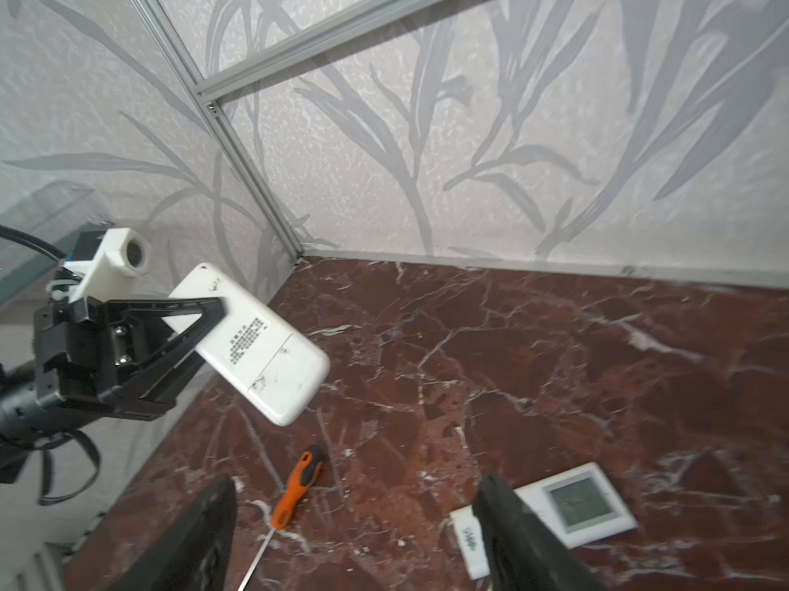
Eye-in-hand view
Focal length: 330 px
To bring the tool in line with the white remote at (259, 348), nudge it left.
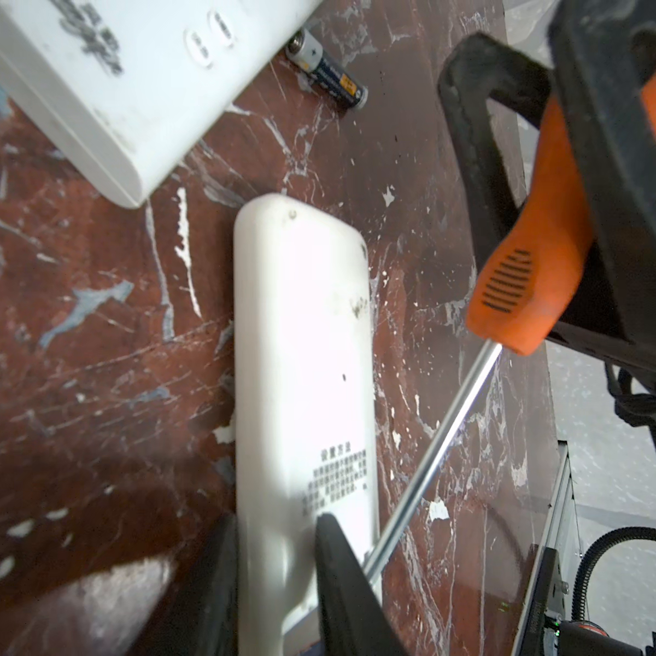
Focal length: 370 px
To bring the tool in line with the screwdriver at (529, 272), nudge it right.
